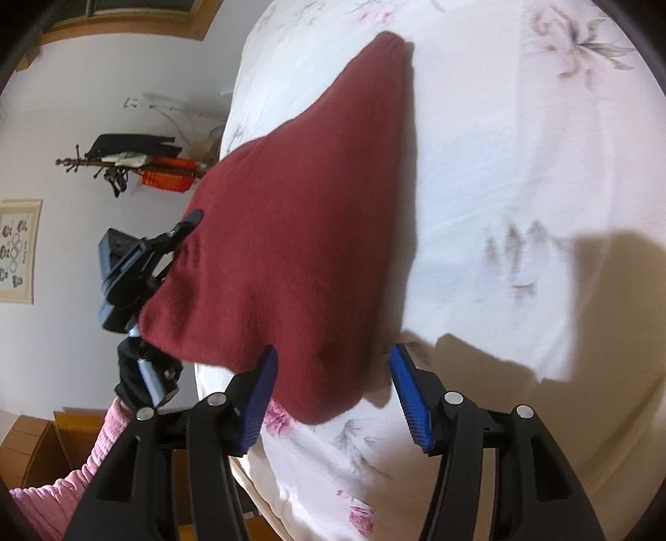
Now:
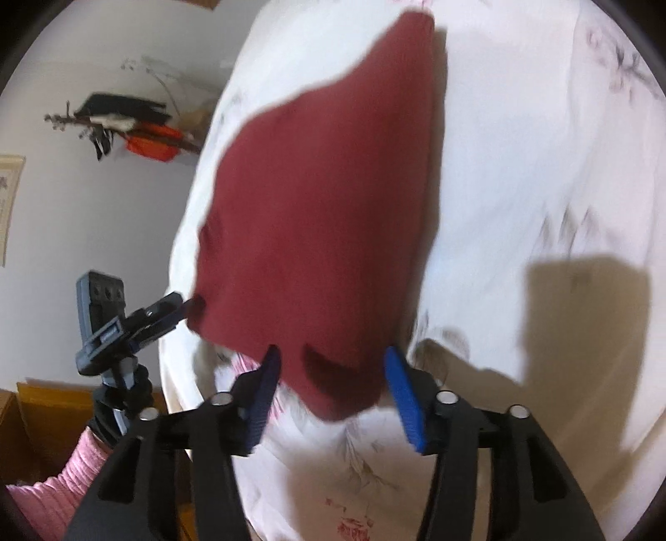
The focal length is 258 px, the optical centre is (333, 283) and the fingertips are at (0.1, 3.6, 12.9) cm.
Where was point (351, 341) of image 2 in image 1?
[330, 344]
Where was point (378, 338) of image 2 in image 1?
[356, 343]
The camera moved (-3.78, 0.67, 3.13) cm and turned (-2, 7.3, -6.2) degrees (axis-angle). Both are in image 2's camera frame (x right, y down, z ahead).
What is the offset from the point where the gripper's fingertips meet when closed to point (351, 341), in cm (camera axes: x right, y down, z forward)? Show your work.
In image 1: (330, 344)
Lens distortion: small
Corrected for the turn = (330, 344) rotated by (2, -7.3, 6.2) degrees = (291, 333)
Parallax in x = 291 - 351 = -60 px
Pixels from centre = 291 - 333 = -42 px
Depth = (focal length * move right - pixels from centre * move ahead) / parallax = (258 * (-3.78) - (-42) * 3.13) / (-60) = (-975.24 - (-131.46)) / (-60) = -843.78 / (-60) = 14.1 cm
Right of the camera = (x - centre x) * depth / focal length = (351 - 333) * 14.1 / 258 = 1.0 cm
Down from the camera = (y - centre y) * depth / focal length = (341 - 283) * 14.1 / 258 = 3.2 cm
From the fingertips = (right, down, depth) - fingertips = (1.0, 3.2, 14.1) - (0.1, 3.6, 12.9) = (0.9, -0.4, 1.2) cm
Would the fingertips close on that exact spot? maybe
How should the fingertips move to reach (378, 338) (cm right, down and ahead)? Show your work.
In image 1: (356, 343)
Lens distortion: small
Corrected for the turn = (356, 343) rotated by (2, -7.3, 6.2) degrees = (317, 334)
Parallax in x = 317 - 378 = -61 px
Pixels from centre = 317 - 333 = -16 px
Depth = (focal length * move right - pixels from centre * move ahead) / parallax = (258 * (-3.78) - (-16) * 3.13) / (-61) = (-975.24 - (-50.08)) / (-61) = -925.16 / (-61) = 15.2 cm
Right of the camera: about 2.8 cm
Down from the camera: about 3.3 cm
From the fingertips = (right, down, depth) - fingertips = (2.8, 3.3, 15.2) - (0.1, 3.6, 12.9) = (2.7, -0.3, 2.3) cm
Would the fingertips close on that exact spot? no
